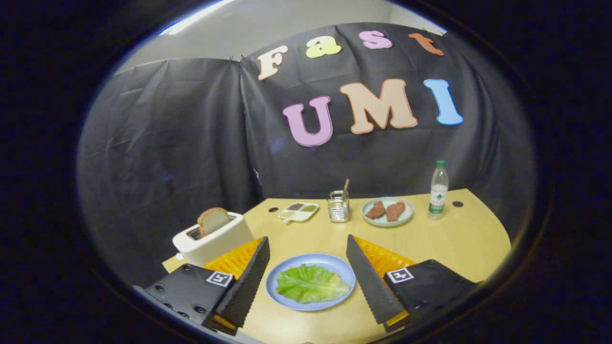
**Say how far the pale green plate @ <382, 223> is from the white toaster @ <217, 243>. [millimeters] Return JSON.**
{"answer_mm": 494}

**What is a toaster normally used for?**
It is used for browning slices of bread.

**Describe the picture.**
A gripper faces a wooden table with a toaster, a leaf on a blue plate, a plate of brown food and a bottle, in front of a black curtain with colourful letters.

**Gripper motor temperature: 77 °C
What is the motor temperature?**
77 °C

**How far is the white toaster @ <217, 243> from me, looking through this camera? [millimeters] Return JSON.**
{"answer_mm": 279}

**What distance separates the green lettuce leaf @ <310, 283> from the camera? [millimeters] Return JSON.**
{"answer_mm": 276}

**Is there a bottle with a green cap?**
Yes, a bottle with a green cap stands on the table.

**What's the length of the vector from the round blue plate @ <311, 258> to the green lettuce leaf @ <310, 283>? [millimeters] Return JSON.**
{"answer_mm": 93}

